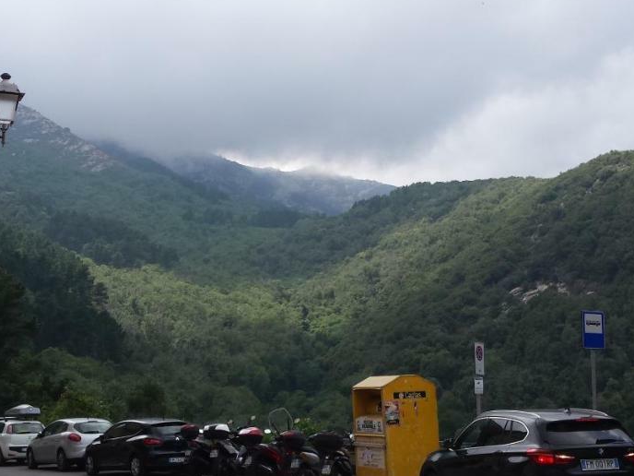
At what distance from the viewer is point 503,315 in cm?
7913

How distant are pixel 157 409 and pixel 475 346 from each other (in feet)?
100

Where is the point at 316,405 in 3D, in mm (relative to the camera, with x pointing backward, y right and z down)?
(-70856, -47, 11824)

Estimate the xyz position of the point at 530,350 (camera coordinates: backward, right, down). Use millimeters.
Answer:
(-69299, 14691, 7703)

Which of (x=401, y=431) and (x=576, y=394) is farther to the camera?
(x=576, y=394)

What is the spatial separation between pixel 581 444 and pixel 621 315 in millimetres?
59996

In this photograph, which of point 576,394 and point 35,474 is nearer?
point 35,474

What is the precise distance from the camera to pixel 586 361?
6361cm

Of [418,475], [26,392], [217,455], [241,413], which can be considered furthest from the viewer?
[241,413]

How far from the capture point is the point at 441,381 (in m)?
66.6

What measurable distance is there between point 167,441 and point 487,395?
139ft

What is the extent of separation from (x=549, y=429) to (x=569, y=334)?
190ft

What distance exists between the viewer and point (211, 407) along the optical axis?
258 feet

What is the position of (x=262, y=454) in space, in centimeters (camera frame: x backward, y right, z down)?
(-1999, -110, 431)

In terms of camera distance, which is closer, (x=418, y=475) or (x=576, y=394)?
(x=418, y=475)

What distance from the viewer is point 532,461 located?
40.0ft

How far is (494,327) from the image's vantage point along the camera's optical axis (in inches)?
3027

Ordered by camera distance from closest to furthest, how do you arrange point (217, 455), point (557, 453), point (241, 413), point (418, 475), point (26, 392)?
point (557, 453) → point (418, 475) → point (217, 455) → point (26, 392) → point (241, 413)

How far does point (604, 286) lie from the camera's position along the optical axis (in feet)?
258

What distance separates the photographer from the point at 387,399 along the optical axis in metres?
16.8

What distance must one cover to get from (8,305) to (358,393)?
51.8 metres

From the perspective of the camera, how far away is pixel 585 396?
2273 inches

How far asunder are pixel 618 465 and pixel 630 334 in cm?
5583
